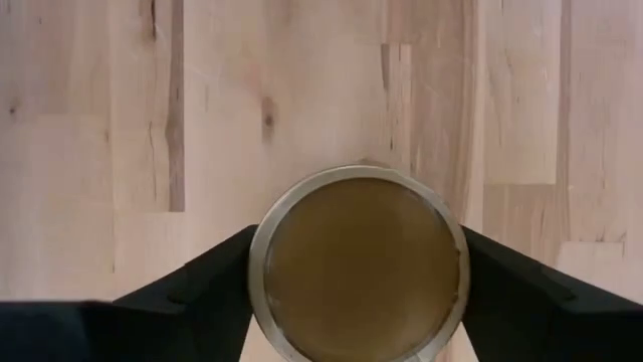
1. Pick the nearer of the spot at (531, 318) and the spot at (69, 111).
the spot at (531, 318)
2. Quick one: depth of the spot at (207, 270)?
2.8 inches
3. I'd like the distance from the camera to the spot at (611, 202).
7.6 inches
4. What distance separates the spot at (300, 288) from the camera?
3.3 inches
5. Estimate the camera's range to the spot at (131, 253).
7.7 inches
